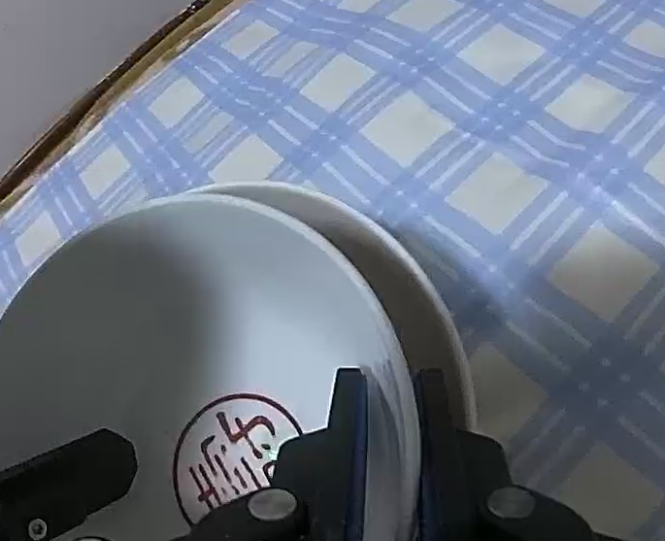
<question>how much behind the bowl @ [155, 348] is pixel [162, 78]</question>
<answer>roughly 19.4 cm</answer>
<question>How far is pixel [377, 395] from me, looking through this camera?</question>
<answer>roughly 11.6 cm</answer>
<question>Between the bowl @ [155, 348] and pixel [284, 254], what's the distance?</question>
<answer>roughly 5.0 cm</answer>
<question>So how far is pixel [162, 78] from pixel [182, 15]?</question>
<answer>roughly 81.0 cm</answer>
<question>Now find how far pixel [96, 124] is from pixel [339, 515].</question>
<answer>roughly 33.5 cm</answer>
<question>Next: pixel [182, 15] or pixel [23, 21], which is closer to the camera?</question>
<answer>pixel [23, 21]</answer>
